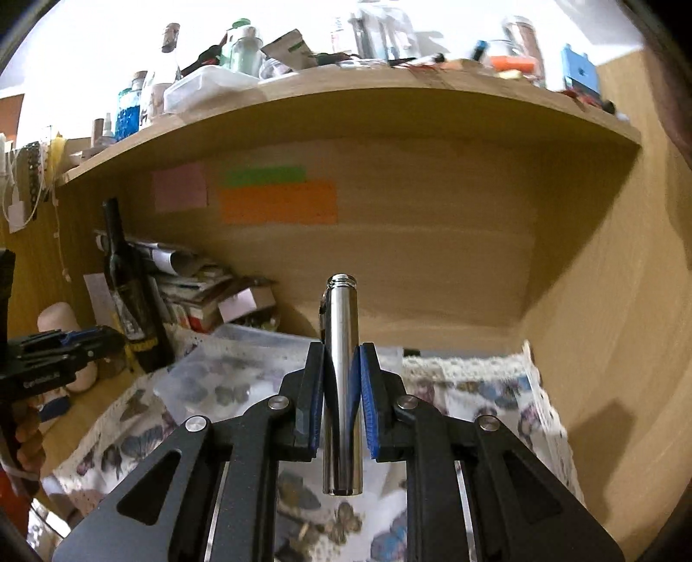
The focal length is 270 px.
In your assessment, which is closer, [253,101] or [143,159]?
[253,101]

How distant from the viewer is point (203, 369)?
1.210 ft

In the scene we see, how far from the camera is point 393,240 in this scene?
39.0cm

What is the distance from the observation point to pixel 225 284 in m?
0.43

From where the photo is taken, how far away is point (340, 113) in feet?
0.68

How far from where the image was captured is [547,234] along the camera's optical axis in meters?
0.29

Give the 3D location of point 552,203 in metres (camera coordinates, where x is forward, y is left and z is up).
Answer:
(0.272, -0.298, 0.117)

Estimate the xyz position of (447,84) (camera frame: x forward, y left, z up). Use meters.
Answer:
(0.123, -0.069, 0.129)

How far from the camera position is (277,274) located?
45.3cm

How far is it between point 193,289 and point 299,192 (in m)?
0.23

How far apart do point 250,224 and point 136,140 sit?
0.849 ft

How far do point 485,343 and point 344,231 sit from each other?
1.031 ft

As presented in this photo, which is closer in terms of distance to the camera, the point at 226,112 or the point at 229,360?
the point at 226,112

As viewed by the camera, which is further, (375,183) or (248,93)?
(375,183)

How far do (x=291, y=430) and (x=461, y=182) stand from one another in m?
0.38

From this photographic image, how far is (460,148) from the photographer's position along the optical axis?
311 millimetres

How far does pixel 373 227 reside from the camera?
0.39 meters

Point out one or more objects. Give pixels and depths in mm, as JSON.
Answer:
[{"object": "shiny metal tube", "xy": [342, 381], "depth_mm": 106}, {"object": "cloth", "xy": [476, 385], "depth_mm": 331}, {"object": "bin", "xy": [242, 368], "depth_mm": 387}]
